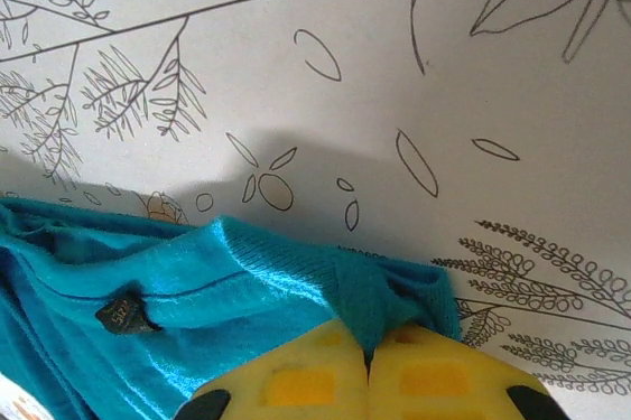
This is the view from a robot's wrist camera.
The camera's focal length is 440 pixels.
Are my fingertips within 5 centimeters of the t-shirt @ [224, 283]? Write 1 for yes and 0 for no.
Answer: 1
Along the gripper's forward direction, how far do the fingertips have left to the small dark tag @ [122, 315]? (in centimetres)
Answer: 2.4 centimeters
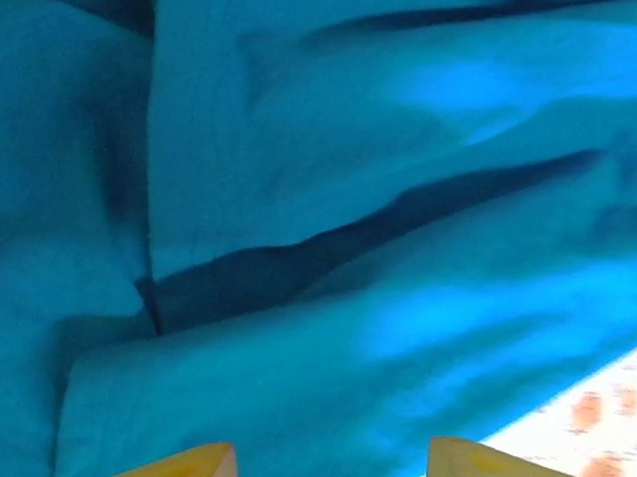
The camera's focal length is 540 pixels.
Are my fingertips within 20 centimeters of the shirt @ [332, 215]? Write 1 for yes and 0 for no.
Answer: 1
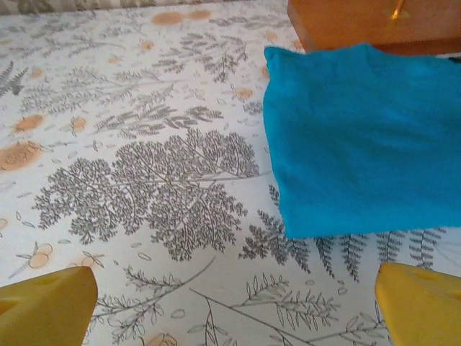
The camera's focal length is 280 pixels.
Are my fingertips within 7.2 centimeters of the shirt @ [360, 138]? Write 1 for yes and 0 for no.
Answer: 0
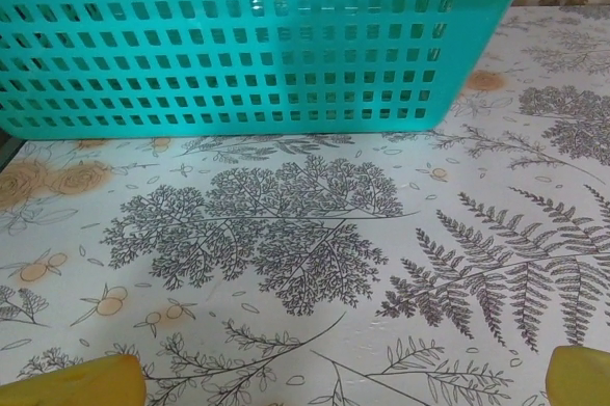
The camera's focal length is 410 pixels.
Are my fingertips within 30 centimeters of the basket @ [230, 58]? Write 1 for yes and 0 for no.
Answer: 1
